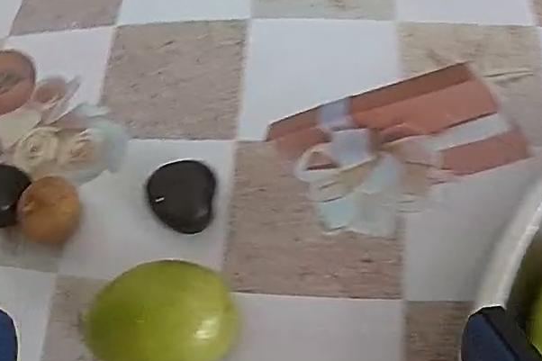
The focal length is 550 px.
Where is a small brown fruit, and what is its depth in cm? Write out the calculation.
Position in the image: (49, 210)
Opposite edges: (49, 175), (49, 244)
Span in the image = 244 - 175 = 69 px
Real span ≈ 2.6 cm
Distance from the camera = focal length × real span / span in the image = 550 × 2.6 / 69 = 20.7 cm
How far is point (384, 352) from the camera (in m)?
0.174
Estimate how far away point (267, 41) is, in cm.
24.0
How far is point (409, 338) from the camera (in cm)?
17.5
